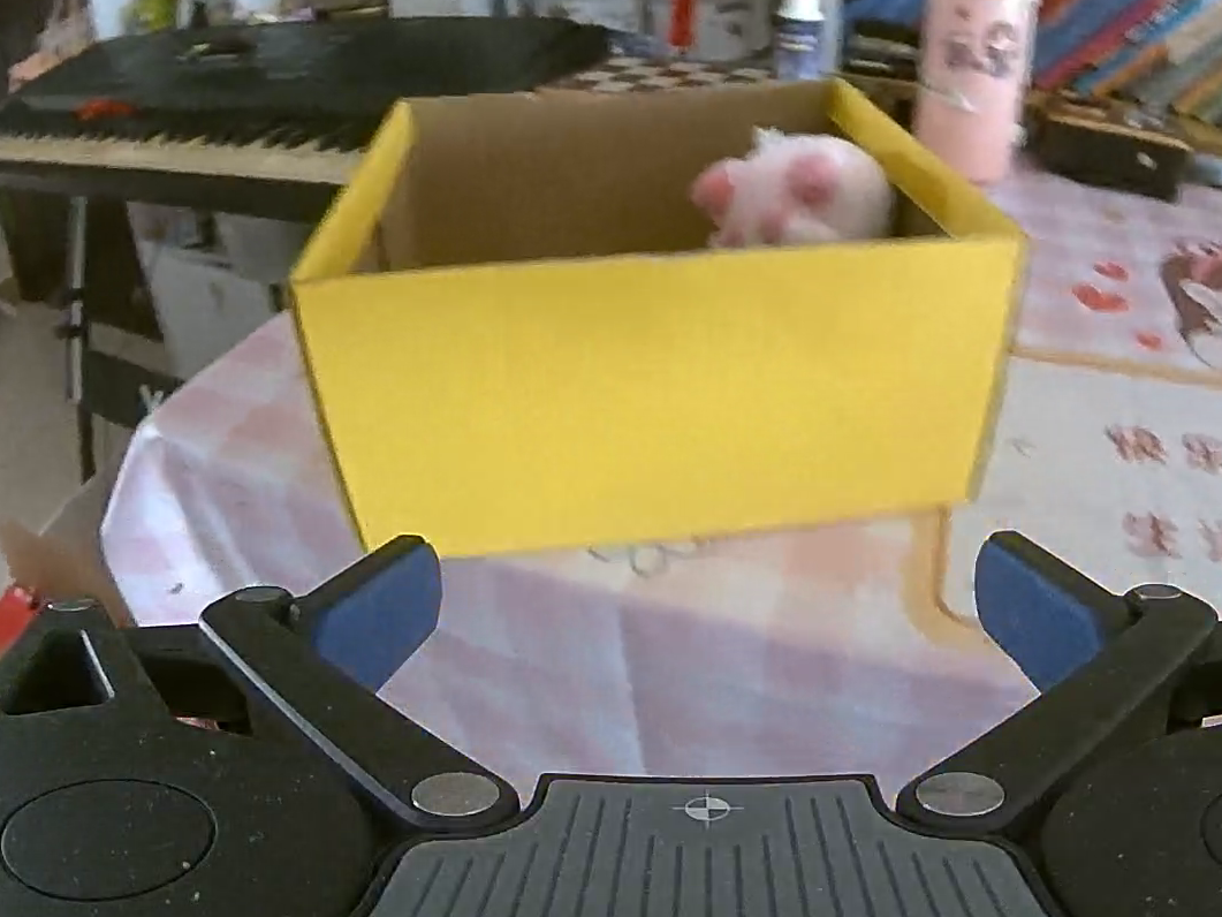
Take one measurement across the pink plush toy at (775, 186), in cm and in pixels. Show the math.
Physical span ~ 8.5 cm
Opposite edges: (691, 191), (887, 181)
Span in the image = sqrt((887 - 691)**2 + (191 - 181)**2) = 196 px
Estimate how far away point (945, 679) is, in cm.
25.5
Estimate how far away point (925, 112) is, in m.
0.64
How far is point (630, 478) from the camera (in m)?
0.28
